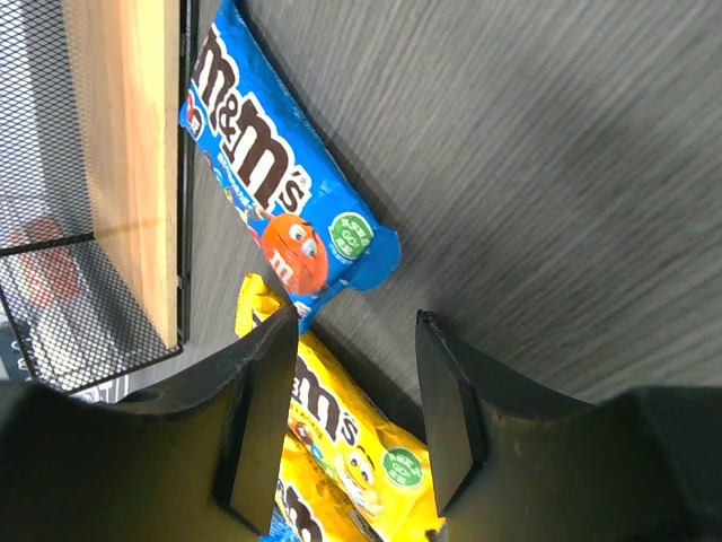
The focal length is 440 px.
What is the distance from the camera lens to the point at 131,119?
0.833ft

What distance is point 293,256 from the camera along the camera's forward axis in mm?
161

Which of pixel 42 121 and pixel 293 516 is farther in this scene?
pixel 42 121

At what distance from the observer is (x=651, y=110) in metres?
0.09

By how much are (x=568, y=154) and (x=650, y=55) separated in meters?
0.02

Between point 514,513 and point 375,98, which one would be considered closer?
point 514,513

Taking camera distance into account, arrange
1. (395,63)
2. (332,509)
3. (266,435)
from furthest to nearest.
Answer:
(332,509)
(395,63)
(266,435)

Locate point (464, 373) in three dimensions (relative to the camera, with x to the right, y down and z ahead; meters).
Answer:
(0.021, 0.021, 0.090)

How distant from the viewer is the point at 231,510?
0.08 meters

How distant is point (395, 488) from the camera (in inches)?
6.21

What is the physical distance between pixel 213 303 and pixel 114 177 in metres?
0.12

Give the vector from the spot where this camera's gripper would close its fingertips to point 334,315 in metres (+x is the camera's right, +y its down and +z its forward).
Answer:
(-0.009, 0.001, 0.040)

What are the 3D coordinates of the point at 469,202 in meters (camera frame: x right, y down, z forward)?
(0.031, -0.019, 0.127)

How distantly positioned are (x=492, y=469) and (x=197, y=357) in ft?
1.00

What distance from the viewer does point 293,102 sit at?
160 mm

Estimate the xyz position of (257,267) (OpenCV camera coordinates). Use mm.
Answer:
(-54, -2, 227)

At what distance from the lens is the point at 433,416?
0.368 ft

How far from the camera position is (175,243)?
275mm

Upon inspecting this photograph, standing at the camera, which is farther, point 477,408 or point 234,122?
point 234,122

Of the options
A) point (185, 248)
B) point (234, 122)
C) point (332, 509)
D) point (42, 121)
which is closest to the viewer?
point (234, 122)

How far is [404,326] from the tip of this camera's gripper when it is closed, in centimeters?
2.1

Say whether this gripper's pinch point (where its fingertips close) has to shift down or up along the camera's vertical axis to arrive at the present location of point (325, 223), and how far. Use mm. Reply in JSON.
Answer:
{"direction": "up", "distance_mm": 34}

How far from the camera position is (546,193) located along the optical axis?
0.361 feet

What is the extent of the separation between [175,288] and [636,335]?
0.894 feet

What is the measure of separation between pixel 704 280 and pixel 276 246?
12.7cm

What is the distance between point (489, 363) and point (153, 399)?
67 mm

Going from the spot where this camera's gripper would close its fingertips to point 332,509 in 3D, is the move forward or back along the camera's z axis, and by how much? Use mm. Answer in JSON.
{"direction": "forward", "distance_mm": 50}
